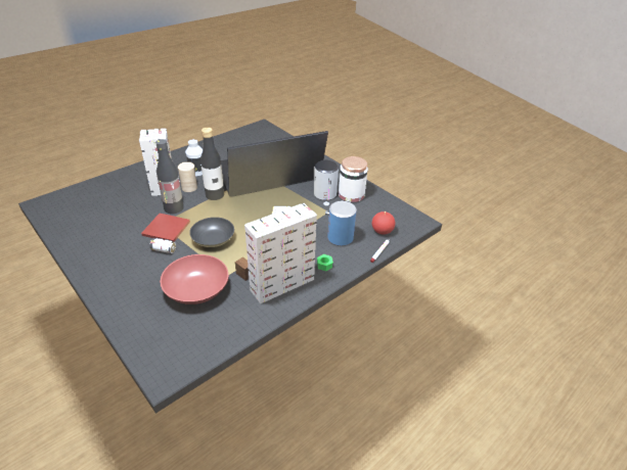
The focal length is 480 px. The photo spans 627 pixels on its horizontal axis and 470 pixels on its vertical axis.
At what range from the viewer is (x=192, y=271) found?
4.140 feet

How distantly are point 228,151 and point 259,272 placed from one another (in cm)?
43.9

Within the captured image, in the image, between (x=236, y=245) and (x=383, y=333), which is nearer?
(x=236, y=245)

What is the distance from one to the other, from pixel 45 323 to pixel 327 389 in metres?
1.297

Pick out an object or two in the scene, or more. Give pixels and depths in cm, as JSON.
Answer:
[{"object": "laptop", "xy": [272, 162], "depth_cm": 149.6}, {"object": "bottle", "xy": [168, 180], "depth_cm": 139.3}, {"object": "jar", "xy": [353, 179], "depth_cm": 147.9}, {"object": "bowl", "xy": [194, 279], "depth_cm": 125.0}]

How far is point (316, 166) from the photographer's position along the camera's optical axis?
149.7cm

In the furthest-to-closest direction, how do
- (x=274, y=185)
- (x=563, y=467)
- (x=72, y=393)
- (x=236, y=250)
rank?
1. (x=72, y=393)
2. (x=563, y=467)
3. (x=274, y=185)
4. (x=236, y=250)

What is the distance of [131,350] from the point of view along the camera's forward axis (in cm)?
107.7

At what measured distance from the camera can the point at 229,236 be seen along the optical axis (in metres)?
1.372

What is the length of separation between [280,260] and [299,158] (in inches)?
19.11

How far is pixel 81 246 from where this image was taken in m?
1.341

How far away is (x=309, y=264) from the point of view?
3.997ft

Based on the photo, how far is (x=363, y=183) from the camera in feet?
4.933

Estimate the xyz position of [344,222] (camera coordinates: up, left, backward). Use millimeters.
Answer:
(35, -84, -1316)

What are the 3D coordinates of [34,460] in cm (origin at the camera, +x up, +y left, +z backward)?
(-79.0, 97.9, -168.5)

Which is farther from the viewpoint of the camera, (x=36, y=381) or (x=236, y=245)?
(x=36, y=381)

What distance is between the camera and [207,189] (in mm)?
1508

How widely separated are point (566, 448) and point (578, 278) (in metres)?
0.991
